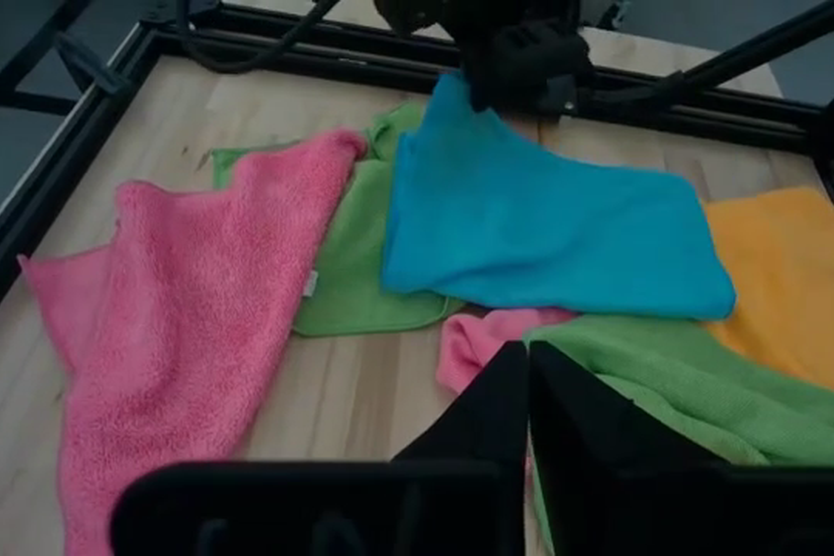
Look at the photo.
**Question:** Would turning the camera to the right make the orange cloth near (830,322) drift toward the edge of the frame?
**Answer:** no

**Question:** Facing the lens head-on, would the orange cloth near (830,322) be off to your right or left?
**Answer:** left

